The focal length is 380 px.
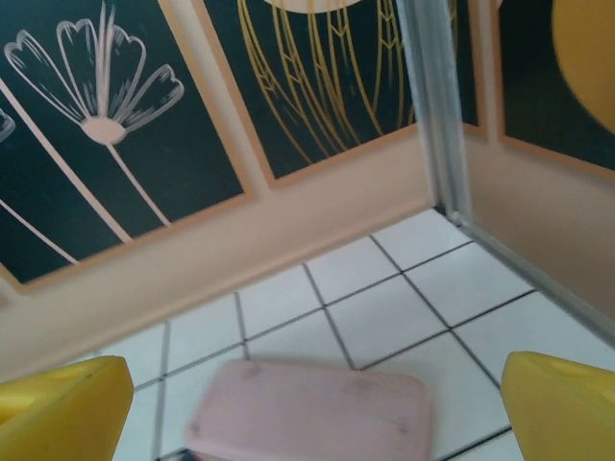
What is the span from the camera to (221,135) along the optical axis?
1.510 feet

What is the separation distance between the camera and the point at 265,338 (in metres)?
0.43

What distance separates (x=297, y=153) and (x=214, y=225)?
0.478ft

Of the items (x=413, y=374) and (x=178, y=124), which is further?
(x=178, y=124)

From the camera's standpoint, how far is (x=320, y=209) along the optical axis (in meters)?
0.54

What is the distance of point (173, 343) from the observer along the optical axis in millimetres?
473

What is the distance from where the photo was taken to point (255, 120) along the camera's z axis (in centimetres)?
46.2

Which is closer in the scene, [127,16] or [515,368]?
[515,368]

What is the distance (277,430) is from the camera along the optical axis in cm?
30.0

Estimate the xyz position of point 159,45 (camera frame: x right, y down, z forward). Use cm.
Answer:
(-15.8, -20.3, 40.4)

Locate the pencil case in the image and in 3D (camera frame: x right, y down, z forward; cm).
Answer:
(312,421), at (0.4, 14.7, 29.7)

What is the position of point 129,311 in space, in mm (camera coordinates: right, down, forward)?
(-251, 109, 532)

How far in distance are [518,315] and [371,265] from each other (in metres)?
0.17

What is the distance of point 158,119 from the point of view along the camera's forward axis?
0.43m

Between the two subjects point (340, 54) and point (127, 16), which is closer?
point (127, 16)

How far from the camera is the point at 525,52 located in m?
0.35

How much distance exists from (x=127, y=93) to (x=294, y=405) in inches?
14.44

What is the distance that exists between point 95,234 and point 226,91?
0.24 metres
